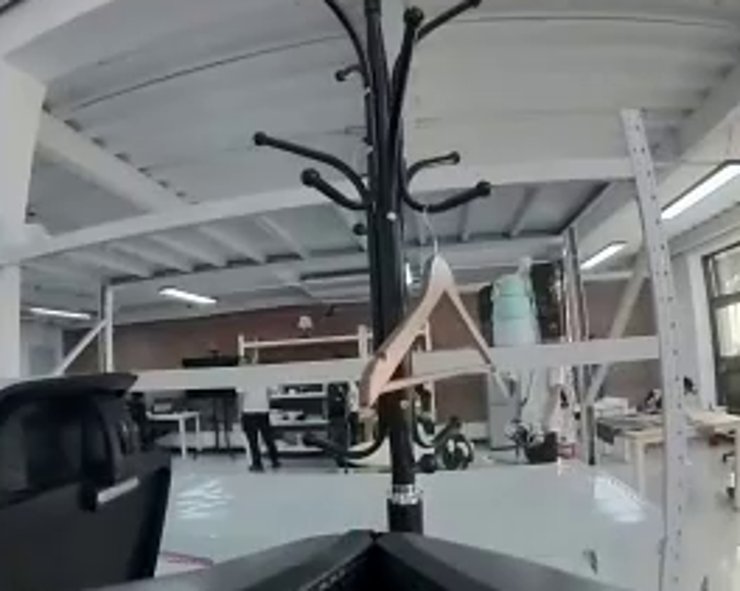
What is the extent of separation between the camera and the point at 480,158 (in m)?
2.812

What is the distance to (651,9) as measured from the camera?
4.721ft

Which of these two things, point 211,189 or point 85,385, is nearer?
point 85,385

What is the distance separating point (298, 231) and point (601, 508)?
111.1cm

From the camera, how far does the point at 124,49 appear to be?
129.1cm

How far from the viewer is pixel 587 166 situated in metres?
0.869

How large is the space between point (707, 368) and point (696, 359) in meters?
0.161

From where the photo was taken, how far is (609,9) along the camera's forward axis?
148.2 cm

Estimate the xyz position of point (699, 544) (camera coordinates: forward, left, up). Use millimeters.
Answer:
(2038, -2149, -1602)

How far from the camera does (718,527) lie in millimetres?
2167

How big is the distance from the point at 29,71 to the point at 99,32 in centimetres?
37.6

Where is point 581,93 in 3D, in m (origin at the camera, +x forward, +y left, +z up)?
(2.092, -1.158, 1.138)

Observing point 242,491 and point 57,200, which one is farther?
point 57,200

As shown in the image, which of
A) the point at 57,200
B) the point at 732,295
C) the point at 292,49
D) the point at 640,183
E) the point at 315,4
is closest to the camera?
the point at 640,183

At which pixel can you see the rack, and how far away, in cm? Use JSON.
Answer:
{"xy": [391, 245], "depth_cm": 53.0}

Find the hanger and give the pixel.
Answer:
[419,329]

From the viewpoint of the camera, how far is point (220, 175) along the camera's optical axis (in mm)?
2870

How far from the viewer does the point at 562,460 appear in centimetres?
123.7

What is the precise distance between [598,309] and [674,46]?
2687 mm
